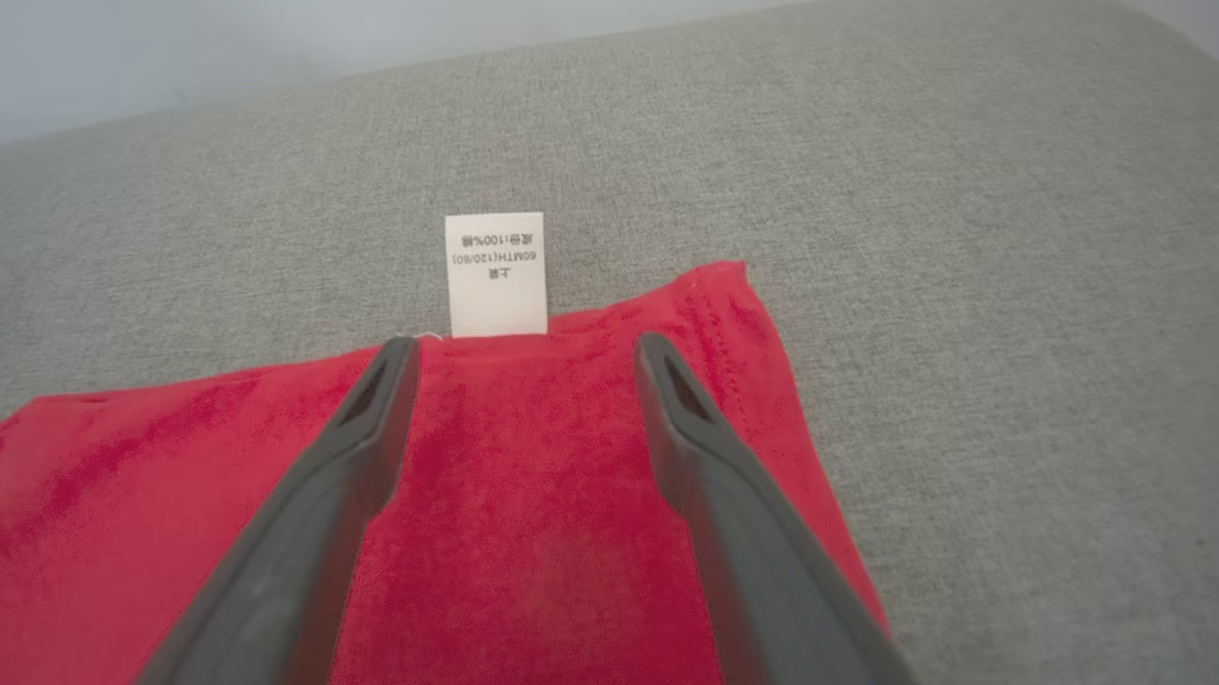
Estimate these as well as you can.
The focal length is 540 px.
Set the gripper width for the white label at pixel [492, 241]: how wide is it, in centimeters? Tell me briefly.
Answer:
Somewhere near 2.5 cm.
